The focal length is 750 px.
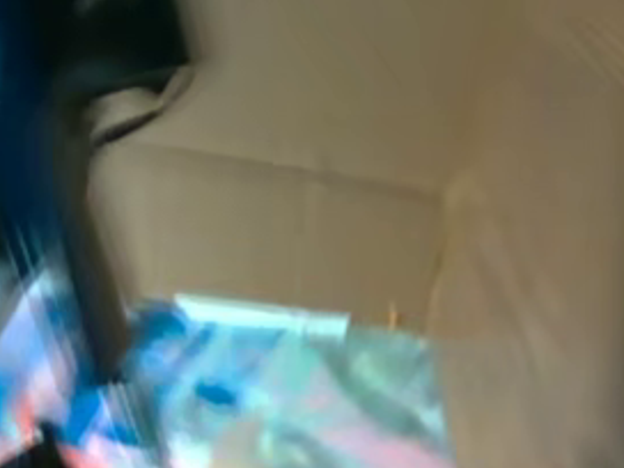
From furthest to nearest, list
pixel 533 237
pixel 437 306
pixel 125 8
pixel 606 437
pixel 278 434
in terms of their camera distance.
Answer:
pixel 278 434 > pixel 437 306 > pixel 533 237 > pixel 606 437 > pixel 125 8

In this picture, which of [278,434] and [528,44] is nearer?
[528,44]

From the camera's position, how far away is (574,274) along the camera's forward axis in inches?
20.79

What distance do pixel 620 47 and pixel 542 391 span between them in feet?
0.868

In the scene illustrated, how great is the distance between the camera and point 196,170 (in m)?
0.914

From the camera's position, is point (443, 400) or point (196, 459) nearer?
point (443, 400)

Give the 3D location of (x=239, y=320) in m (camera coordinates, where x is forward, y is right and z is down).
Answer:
(1.041, -0.093, 0.116)

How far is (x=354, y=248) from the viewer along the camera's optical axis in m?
0.957

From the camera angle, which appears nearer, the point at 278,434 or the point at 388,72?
the point at 388,72

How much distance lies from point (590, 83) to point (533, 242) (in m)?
0.147

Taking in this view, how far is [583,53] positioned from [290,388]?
2.301ft

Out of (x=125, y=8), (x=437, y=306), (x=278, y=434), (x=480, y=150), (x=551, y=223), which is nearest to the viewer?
(x=125, y=8)

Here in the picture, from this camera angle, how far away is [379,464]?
1169 millimetres

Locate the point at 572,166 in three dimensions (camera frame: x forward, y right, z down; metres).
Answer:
(0.559, 0.204, -0.053)

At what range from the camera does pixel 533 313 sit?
60.1cm

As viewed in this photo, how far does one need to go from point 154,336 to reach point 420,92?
0.499m

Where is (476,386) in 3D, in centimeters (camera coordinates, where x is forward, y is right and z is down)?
(74.0, 16.7, 15.3)

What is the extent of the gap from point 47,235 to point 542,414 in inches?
17.89

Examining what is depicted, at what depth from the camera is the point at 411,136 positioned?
0.881 metres

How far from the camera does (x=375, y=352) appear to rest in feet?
3.521

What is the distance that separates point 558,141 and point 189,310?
590mm

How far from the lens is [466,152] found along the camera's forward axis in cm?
88.6

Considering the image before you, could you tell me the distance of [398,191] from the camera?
0.917 metres
